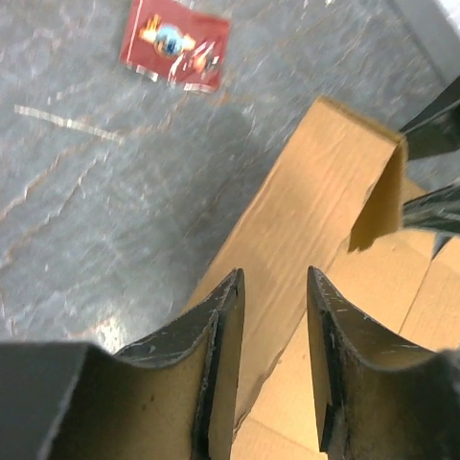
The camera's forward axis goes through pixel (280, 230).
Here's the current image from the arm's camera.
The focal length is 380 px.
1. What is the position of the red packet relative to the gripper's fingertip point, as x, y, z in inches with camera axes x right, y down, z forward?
[-2.9, -6.1, 4.7]
